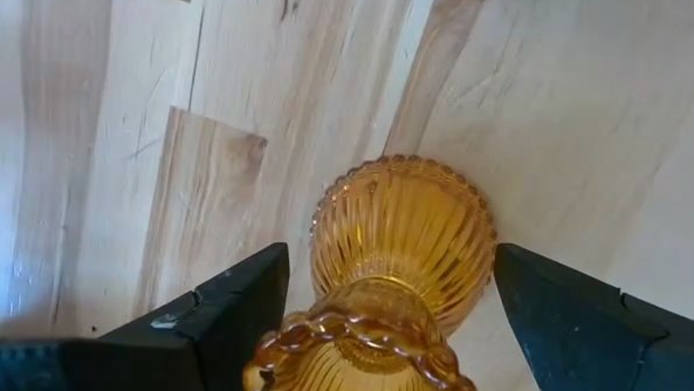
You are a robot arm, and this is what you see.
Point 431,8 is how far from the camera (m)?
0.127 m, roughly.
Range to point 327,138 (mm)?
That's 141 mm.
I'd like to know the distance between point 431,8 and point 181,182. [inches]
Roughly 4.5 in in a straight line.
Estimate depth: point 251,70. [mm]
141 mm.
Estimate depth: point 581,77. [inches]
Approximately 4.8 in.
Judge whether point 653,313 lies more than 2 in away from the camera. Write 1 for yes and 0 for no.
1
